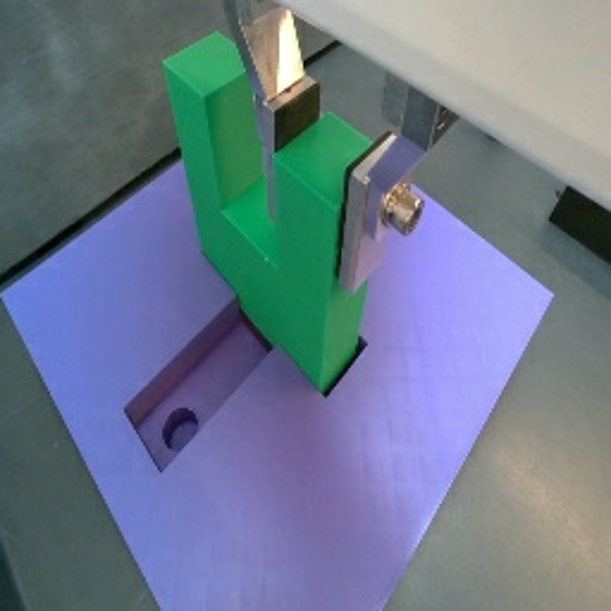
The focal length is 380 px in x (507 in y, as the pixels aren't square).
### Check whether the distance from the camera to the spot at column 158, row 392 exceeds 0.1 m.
Yep

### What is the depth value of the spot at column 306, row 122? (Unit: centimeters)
I'd estimate 14.0 cm.

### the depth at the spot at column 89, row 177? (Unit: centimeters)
The depth is 31.0 cm.

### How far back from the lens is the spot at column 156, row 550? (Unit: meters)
Estimated at 0.158 m.

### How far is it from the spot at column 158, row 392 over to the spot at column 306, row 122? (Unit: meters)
Close to 0.133 m.

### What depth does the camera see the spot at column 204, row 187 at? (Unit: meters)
Around 0.190 m.

